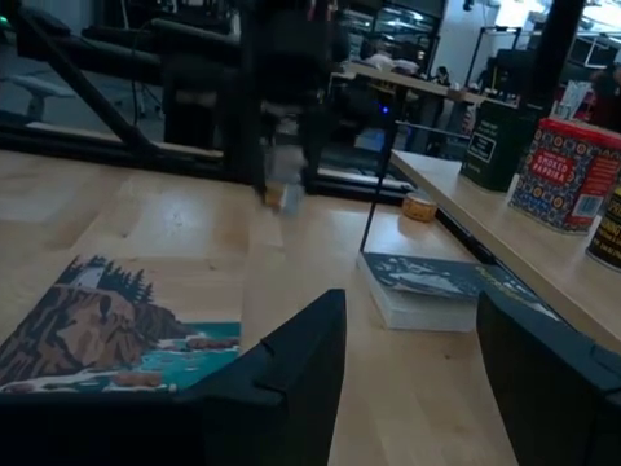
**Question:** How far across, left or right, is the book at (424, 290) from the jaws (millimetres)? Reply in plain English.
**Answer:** The left/right gap between the gripper fingers and the book at (424, 290) measures 46mm to the right.

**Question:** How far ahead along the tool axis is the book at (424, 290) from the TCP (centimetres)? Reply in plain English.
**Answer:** The approach-axis offset between the TCP and the book at (424, 290) is 31.4cm.

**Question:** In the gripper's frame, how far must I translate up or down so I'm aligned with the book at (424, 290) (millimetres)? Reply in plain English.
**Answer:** In gripper coordinates, the vertical correction needed to align with the book at (424, 290) is 163mm down.

